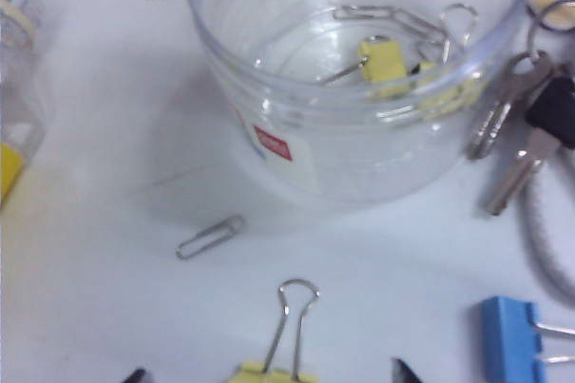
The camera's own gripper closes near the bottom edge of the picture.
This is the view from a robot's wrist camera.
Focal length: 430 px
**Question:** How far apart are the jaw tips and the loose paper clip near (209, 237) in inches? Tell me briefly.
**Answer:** 3 inches.

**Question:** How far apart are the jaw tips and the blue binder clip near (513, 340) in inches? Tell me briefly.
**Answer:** 3 inches.

